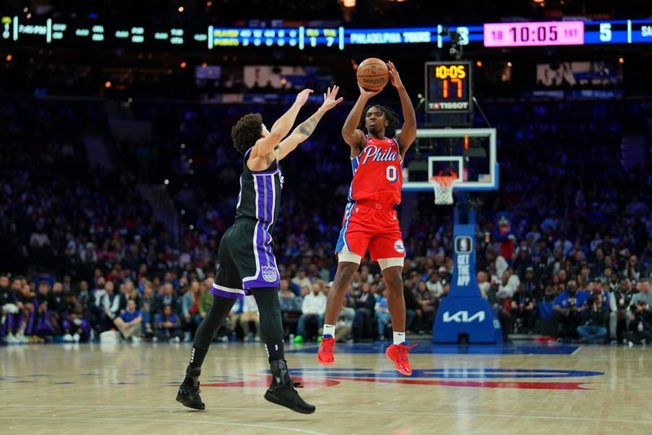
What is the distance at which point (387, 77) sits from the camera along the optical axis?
7.52m

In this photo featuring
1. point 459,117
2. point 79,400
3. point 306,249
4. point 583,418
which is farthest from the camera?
point 306,249

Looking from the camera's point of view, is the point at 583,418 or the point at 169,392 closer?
the point at 583,418

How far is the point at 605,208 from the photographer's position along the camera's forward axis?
25.8 m

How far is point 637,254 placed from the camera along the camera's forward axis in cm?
2278

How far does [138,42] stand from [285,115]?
2426cm

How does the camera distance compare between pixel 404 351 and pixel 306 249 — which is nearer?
pixel 404 351

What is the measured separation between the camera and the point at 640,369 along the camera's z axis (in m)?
10.7

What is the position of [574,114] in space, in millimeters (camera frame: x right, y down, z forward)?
(8106, -3343, 31547)

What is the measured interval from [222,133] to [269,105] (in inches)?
76.6

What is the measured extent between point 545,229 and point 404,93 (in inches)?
674

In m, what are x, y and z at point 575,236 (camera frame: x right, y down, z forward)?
(6.26, 0.47, 24.30)

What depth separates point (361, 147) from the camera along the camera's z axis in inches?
306

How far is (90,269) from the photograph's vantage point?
22.8 meters

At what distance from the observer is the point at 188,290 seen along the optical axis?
19.6 meters

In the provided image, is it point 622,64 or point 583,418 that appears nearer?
point 583,418

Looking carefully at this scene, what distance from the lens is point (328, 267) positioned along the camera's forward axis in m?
23.7

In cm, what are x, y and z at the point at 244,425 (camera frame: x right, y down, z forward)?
(-50, 127, 593)

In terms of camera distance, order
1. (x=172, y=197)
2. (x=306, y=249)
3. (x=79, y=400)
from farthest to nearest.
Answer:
(x=172, y=197)
(x=306, y=249)
(x=79, y=400)

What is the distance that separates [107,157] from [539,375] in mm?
24428

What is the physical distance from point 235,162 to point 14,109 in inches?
290

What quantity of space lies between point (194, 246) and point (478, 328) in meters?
11.6

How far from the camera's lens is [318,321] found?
18438 mm
